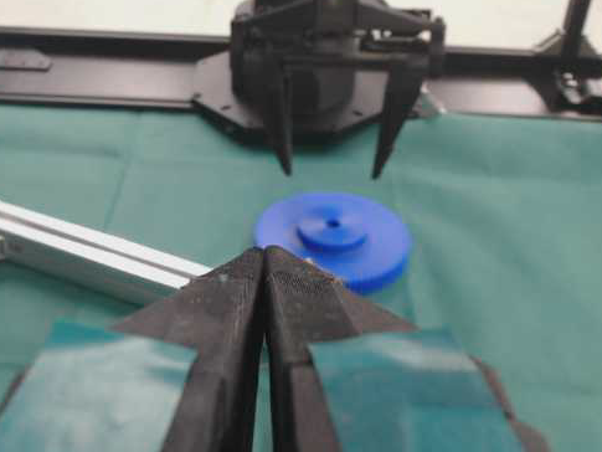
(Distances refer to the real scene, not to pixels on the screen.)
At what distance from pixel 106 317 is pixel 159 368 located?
1.527 ft

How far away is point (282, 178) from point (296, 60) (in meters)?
0.17

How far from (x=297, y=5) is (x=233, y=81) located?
0.26m

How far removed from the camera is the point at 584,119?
778 millimetres

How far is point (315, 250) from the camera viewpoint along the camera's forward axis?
56.0 cm

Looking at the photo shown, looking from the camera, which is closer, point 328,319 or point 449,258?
point 328,319

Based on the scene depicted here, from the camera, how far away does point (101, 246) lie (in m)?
0.52

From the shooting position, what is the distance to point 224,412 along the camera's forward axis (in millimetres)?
65

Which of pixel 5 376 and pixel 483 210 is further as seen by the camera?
pixel 483 210

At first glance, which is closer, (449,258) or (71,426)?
(71,426)

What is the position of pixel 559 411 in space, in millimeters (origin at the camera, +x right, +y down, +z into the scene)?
(153, 110, 477)

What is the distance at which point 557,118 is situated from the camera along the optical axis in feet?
2.56

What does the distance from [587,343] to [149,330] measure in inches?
19.55

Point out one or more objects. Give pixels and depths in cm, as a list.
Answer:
- gear (363,250): 56.3 cm

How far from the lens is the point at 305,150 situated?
2.307 feet

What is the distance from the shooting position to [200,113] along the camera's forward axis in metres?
0.74

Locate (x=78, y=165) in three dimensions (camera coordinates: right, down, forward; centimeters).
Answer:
(-18.8, -5.1, 65.8)

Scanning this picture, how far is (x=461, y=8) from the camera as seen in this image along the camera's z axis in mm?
2734
